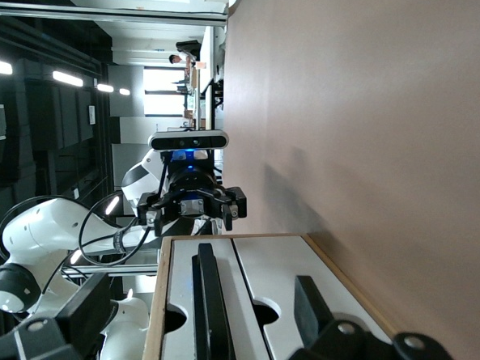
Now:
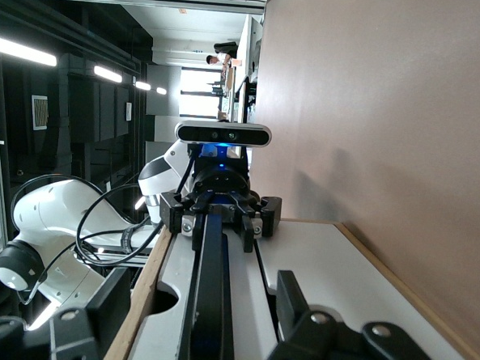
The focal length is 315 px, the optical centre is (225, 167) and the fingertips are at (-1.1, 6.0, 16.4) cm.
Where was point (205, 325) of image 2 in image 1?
[217, 338]
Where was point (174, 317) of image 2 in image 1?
[186, 332]
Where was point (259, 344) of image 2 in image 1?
[252, 347]
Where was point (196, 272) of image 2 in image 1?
[200, 294]
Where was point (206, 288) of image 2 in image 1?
[212, 308]
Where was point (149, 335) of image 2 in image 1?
[171, 348]
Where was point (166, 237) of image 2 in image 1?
[165, 263]
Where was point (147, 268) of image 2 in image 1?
[156, 292]
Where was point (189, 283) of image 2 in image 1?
[192, 303]
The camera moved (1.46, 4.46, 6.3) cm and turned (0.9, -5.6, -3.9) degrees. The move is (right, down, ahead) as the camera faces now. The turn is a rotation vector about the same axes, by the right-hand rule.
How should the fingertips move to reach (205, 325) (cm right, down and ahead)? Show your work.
Same point in image 1: (217, 338)
Lens distortion: small
Without the rotation = (217, 338) rotated by (-0.9, 5.6, 3.9) degrees = (236, 345)
Parallax in x = 236 − 205 = 31 px
Pixels from centre = 236 − 225 = 11 px
Depth = (focal length × move right − pixels from centre × move ahead) ÷ parallax = (315 × 1.46 − 11 × 6.3) ÷ 31 = (459.9 − 69.3) ÷ 31 = 390.6 ÷ 31 = 12.6 cm
Right of the camera = (x − centre x) × depth ÷ focal length = (205 − 225) × 12.6 ÷ 315 = -0.8 cm
Down from the camera = (y − centre y) × depth ÷ focal length = (325 − 167) × 12.6 ÷ 315 = 6.3 cm
Offset = (right, down, depth) − fingertips = (-0.8, 6.3, 12.6) − (-1.1, 6.0, 16.4) = (0.3, 0.3, -3.8) cm
Would the fingertips close on that exact spot? maybe
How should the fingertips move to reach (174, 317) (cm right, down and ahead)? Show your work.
Same point in image 1: (186, 332)
Lens distortion: small
Without the rotation = (186, 332) rotated by (-0.9, 5.6, 3.9) degrees = (206, 335)
Parallax in x = 206 − 174 = 32 px
Pixels from centre = 206 − 225 = -19 px
Depth = (focal length × move right − pixels from centre × move ahead) ÷ parallax = (315 × 1.46 − (-19) × 6.3) ÷ 32 = (459.9 − (-119.7)) ÷ 32 = 579.6 ÷ 32 = 18.1 cm
Right of the camera = (x − centre x) × depth ÷ focal length = (174 − 225) × 18.1 ÷ 315 = -2.9 cm
Down from the camera = (y − centre y) × depth ÷ focal length = (317 − 167) × 18.1 ÷ 315 = 8.6 cm
Offset = (right, down, depth) − fingertips = (-2.9, 8.6, 18.1) − (-1.1, 6.0, 16.4) = (-1.8, 2.6, 1.7) cm
Would the fingertips close on that exact spot? no
